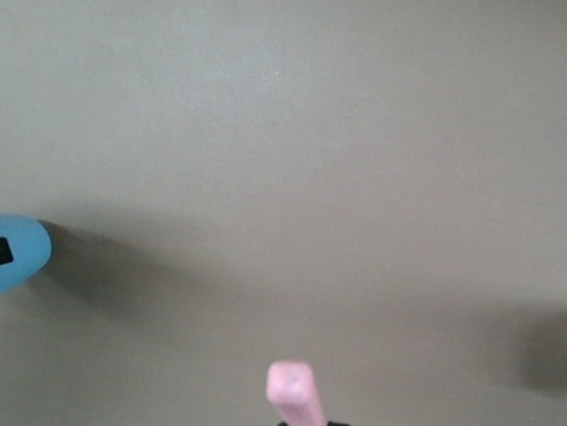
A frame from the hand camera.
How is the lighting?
Dim, with soft shadows
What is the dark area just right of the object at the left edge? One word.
Shadow
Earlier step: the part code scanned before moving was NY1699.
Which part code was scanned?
NY1699
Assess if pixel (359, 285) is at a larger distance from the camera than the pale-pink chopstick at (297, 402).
yes
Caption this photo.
A plain grey surface with a rounded blue object at the left edge and a pink stick-like object at the bottom.
